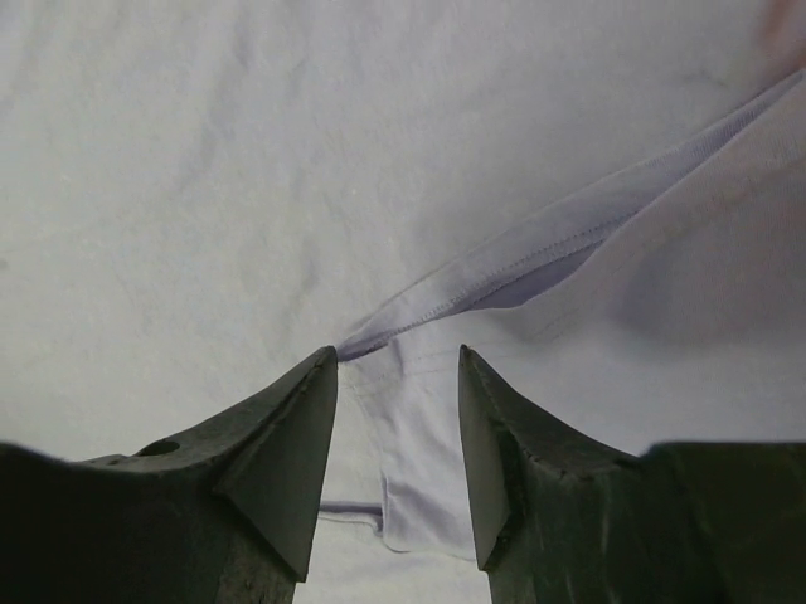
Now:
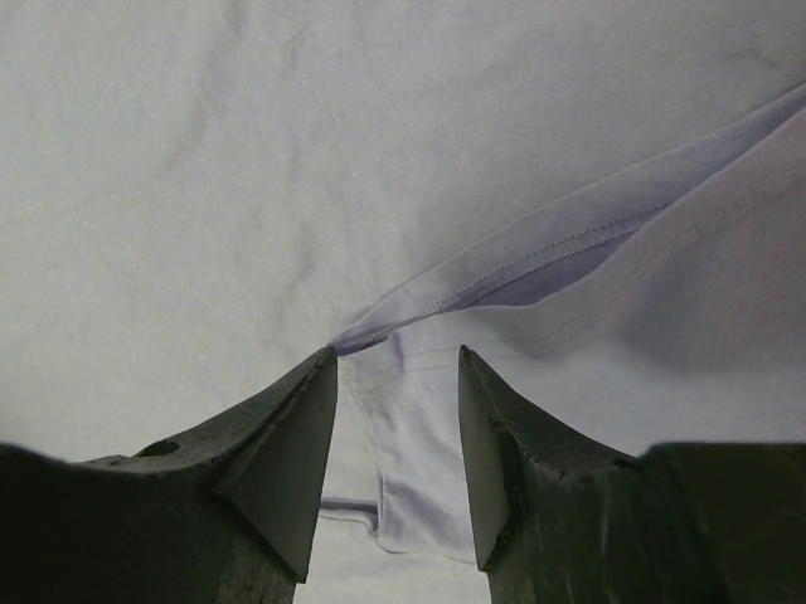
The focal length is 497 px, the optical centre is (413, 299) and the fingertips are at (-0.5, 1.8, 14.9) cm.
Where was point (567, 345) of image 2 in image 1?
[554, 343]
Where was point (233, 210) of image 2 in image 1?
[241, 228]
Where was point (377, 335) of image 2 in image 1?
[377, 341]
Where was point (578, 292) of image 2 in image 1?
[560, 293]
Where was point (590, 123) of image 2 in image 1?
[566, 140]
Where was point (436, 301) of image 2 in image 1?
[432, 308]
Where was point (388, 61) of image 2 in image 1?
[382, 88]
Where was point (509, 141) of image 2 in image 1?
[494, 158]
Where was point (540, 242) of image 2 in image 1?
[527, 250]
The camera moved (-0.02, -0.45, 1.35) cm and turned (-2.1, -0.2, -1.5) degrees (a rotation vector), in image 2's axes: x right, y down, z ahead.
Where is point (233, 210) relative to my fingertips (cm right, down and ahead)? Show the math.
Match in image 1: (241, 228)
Lens distortion: small
With the camera's turn undone = (241, 228) rotated by (2.1, 0.2, 1.5) degrees = (244, 205)
Shift in x = 244 - 233 = 11 px
Pixels from centre = 244 - 413 = -169 px
Depth = (focal length * move right - pixels from centre * move ahead) / shift = (497 * (-0.02) - (-169) * 1.35) / 11 = (-9.94 - (-228.15)) / 11 = 218.21 / 11 = 19.8 cm
Right of the camera = (x - centre x) * depth / focal length = (233 - 413) * 19.8 / 497 = -7.2 cm
Down from the camera = (y - centre y) * depth / focal length = (210 - 299) * 19.8 / 497 = -3.5 cm
From the fingertips = (right, down, depth) - fingertips = (-7.2, -3.5, 19.8) - (-0.5, 1.8, 14.9) = (-6.7, -5.3, 4.9) cm
Would the fingertips close on that exact spot? no
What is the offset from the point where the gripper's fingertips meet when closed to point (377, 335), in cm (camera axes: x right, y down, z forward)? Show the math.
Match in image 1: (377, 341)
Lens distortion: small
With the camera's turn undone = (377, 341) rotated by (2.1, 0.2, 1.5) degrees = (378, 322)
Shift in y = 322 - 335 = -13 px
Pixels from centre = 322 - 299 = 23 px
Depth = (focal length * move down - pixels from centre * move ahead) / shift = (497 * (-0.45) - 23 * 1.35) / (-13) = (-223.65 - 31.05) / (-13) = -254.7 / (-13) = 19.6 cm
Right of the camera = (x - centre x) * depth / focal length = (377 - 413) * 19.6 / 497 = -1.4 cm
Down from the camera = (y - centre y) * depth / focal length = (335 - 299) * 19.6 / 497 = 1.4 cm
From the fingertips = (right, down, depth) - fingertips = (-1.4, 1.4, 19.6) - (-0.5, 1.8, 14.9) = (-0.9, -0.4, 4.7) cm
Would the fingertips close on that exact spot? no
